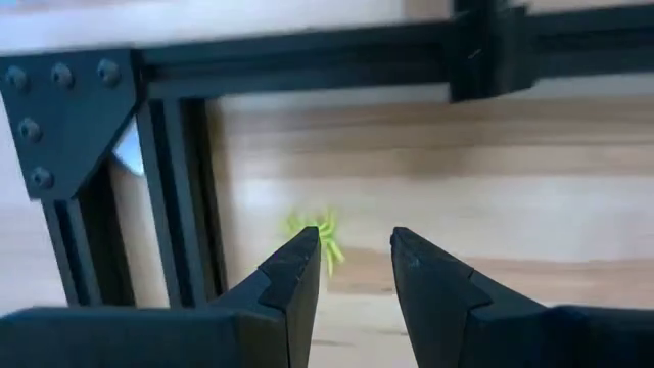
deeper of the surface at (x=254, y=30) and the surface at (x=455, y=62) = The surface at (x=254, y=30)
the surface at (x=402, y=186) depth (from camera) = 0.139 metres
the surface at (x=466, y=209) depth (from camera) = 0.137 metres
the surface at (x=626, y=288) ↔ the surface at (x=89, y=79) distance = 0.229 metres
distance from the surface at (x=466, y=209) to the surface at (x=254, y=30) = 0.113 metres
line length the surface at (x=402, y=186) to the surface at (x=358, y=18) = 0.068 metres
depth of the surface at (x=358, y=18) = 0.125 metres
